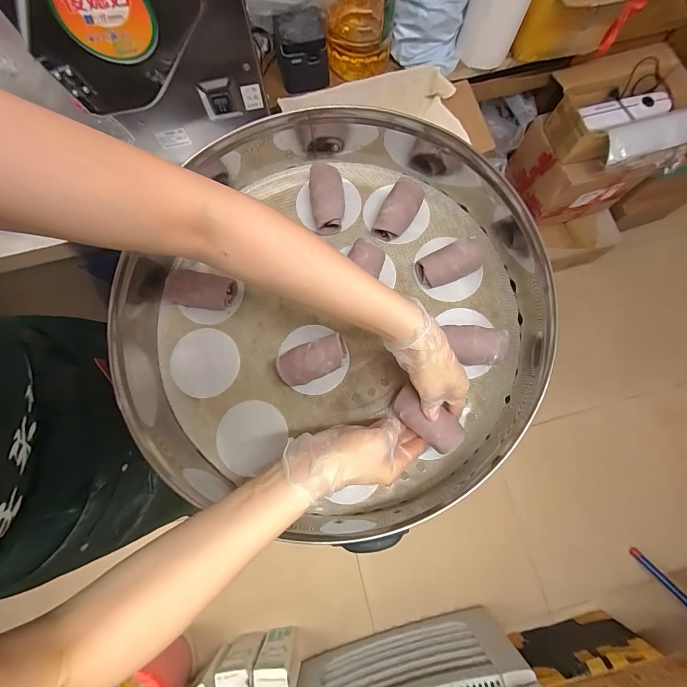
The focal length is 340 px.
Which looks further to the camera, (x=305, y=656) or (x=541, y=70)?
(x=305, y=656)

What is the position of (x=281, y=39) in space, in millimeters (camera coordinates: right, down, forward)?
(-140, -681, 767)

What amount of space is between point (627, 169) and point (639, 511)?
1.15 m

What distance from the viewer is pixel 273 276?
0.982 feet

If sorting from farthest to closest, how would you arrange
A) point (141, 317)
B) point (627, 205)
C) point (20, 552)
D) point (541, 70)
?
point (627, 205)
point (541, 70)
point (141, 317)
point (20, 552)

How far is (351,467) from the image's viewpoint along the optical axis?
311 millimetres

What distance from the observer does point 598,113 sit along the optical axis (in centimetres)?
99.3

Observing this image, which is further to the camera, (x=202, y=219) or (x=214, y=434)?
(x=214, y=434)

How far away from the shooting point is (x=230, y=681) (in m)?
0.96

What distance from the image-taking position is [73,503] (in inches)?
14.69

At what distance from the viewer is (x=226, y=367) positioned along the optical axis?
1.559ft

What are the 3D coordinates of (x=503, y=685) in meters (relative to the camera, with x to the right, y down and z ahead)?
(0.391, 0.834, 0.833)

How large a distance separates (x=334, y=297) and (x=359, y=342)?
0.18m

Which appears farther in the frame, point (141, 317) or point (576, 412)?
point (576, 412)

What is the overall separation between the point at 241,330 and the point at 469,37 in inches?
36.26

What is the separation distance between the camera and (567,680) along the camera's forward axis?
2.991 ft

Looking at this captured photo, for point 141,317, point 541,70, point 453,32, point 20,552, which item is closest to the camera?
point 20,552

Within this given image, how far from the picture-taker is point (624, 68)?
0.94 meters

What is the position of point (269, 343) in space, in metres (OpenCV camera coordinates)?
(-0.104, 0.000, 0.482)

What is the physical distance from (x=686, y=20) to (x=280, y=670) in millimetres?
2100

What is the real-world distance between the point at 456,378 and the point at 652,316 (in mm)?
1530

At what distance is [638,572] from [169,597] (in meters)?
1.54

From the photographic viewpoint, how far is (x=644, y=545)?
1176 millimetres
